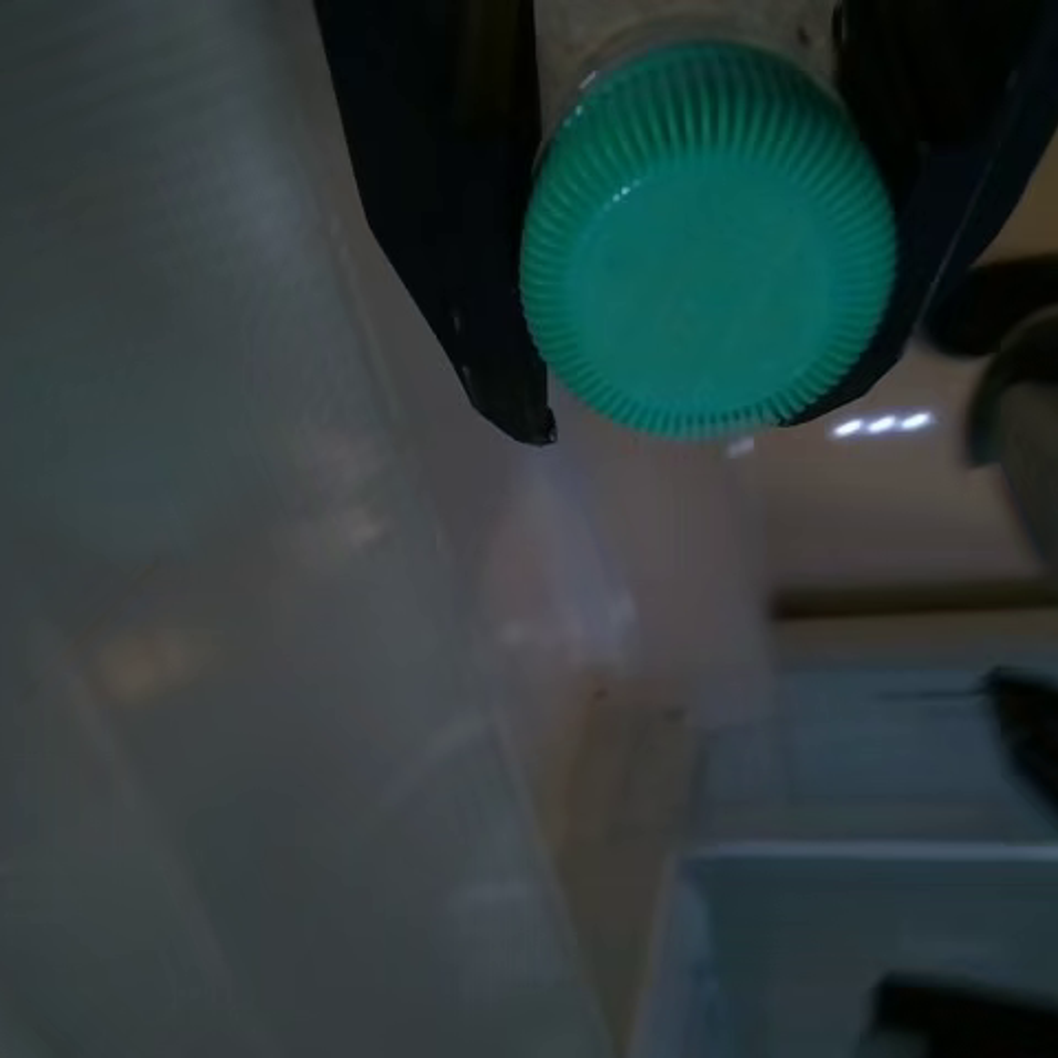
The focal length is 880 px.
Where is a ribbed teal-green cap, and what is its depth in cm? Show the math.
Pixel: (708, 241)
Edges: (523, 234), (895, 234)
Apparent span = 895 − 523 = 372 px
True span ≈ 3.0 cm
Distance = focal length × true span / apparent span = 880 × 3.0 / 372 = 7.1 cm
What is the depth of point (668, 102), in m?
0.065
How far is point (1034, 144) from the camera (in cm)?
7.1
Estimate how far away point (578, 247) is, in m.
0.067
